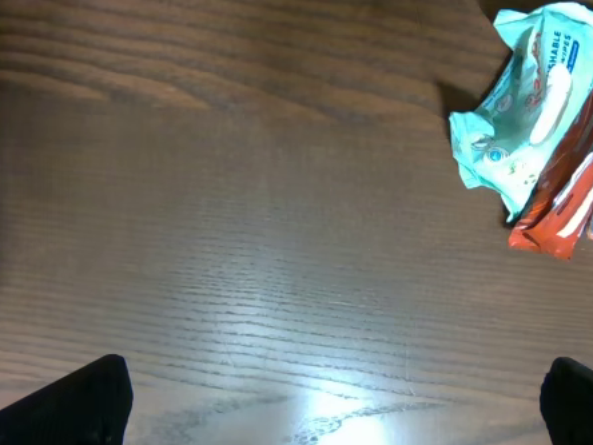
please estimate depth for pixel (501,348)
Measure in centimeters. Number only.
28.0
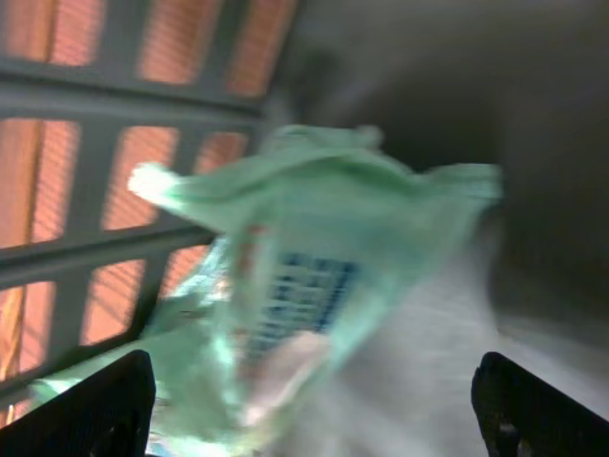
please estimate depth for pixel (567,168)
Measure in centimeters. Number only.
9.3
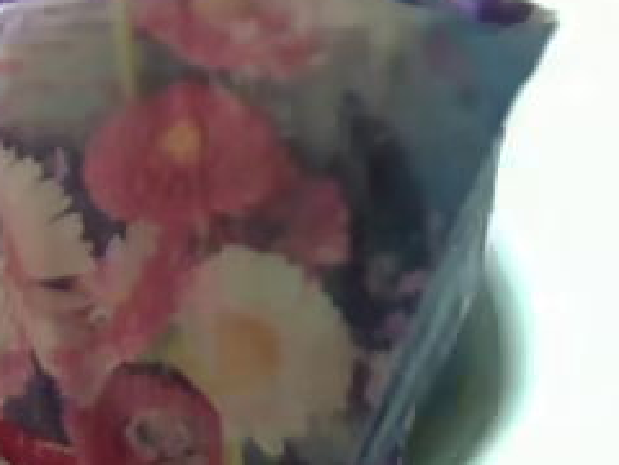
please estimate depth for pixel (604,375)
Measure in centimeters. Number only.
55.3
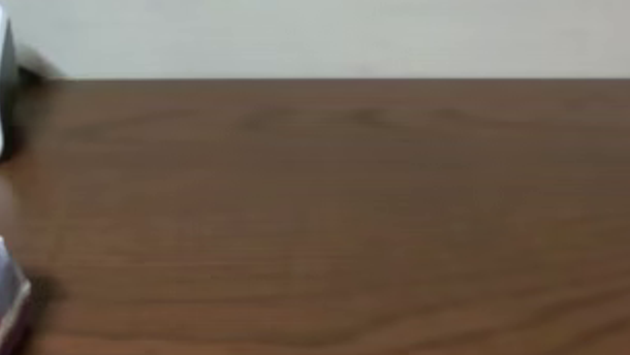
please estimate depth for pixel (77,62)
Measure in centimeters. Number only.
59.1
